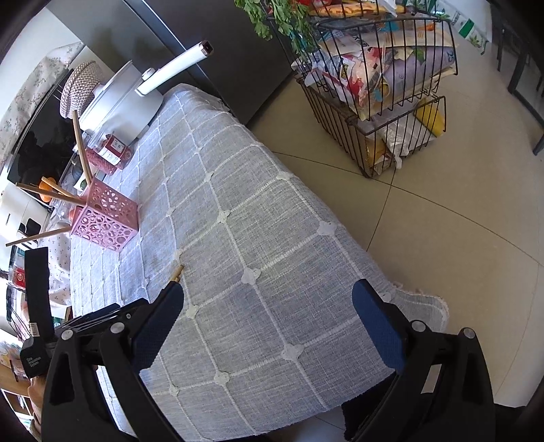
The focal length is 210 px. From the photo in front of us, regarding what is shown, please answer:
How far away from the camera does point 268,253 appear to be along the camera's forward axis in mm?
177

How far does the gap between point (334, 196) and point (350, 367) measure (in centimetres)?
46.9

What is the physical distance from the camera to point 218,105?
0.534 meters

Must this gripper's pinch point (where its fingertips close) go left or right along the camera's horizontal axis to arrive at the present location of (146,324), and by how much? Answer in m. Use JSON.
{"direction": "left", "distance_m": 0.049}

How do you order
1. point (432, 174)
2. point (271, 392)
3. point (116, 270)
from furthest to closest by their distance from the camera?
point (432, 174) > point (116, 270) > point (271, 392)

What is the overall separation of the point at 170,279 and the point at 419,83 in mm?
504

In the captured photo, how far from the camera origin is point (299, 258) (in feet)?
0.539

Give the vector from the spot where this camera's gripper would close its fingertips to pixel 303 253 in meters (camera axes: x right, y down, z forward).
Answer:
(0.027, -0.014, 0.035)

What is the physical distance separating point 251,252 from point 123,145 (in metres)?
0.459

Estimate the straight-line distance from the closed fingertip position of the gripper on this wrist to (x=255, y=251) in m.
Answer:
0.056

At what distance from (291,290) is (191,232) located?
0.440ft

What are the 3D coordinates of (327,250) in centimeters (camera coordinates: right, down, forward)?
(4.6, 1.9, 15.8)

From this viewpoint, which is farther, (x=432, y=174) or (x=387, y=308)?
(x=432, y=174)

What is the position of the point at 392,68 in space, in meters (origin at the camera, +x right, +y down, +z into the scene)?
(0.196, -0.247, 0.215)

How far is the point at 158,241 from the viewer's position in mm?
253

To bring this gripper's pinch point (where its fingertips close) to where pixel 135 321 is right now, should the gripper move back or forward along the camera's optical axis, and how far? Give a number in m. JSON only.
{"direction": "back", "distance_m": 0.064}

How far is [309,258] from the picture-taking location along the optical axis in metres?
0.161

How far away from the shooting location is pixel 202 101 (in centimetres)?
37.0

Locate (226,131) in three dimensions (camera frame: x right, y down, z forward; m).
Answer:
(-0.060, -0.135, 0.277)

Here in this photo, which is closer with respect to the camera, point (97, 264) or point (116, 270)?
point (116, 270)

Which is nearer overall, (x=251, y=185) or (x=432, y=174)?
(x=251, y=185)

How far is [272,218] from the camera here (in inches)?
7.40

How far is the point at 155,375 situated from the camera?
17.3cm

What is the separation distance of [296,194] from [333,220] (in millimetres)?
41

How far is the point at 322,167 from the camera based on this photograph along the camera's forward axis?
1.887 feet

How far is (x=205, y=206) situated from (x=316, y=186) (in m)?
0.398

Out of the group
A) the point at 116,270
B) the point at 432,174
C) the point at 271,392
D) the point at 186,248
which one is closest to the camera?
the point at 271,392
